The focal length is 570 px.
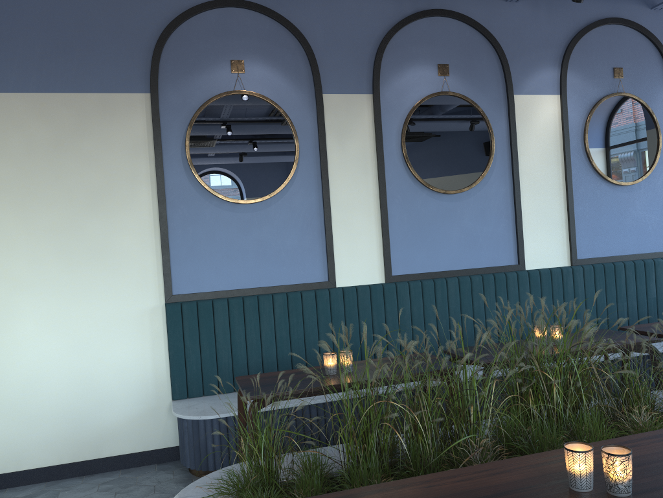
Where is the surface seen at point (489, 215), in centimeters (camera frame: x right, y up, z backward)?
(136, 29, -493)

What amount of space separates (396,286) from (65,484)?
276 centimetres

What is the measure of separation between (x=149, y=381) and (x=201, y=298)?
0.70 metres

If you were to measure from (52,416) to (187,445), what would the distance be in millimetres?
1007

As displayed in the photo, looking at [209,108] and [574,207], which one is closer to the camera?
[209,108]

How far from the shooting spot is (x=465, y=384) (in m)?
2.68

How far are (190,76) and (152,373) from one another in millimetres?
2200

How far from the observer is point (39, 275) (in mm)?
3967

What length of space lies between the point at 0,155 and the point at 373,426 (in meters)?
3.15

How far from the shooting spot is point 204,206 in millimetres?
4277

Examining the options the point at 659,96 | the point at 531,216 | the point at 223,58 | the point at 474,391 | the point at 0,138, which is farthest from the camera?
the point at 659,96

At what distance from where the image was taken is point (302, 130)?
448cm

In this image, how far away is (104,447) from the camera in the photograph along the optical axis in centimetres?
407

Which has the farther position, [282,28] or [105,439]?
[282,28]

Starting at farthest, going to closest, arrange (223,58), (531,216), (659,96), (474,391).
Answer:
(659,96) → (531,216) → (223,58) → (474,391)

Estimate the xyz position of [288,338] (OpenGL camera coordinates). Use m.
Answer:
(-0.33, -0.68, -4.36)

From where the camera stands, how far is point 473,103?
16.0 feet

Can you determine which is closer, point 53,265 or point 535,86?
point 53,265

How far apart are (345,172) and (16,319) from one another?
260 cm

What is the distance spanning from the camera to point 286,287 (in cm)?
441

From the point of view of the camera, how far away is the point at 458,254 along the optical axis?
4.84 metres

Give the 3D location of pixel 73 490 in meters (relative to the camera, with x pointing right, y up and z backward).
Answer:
(-1.70, -1.59, -3.78)

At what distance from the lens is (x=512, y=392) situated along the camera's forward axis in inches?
109
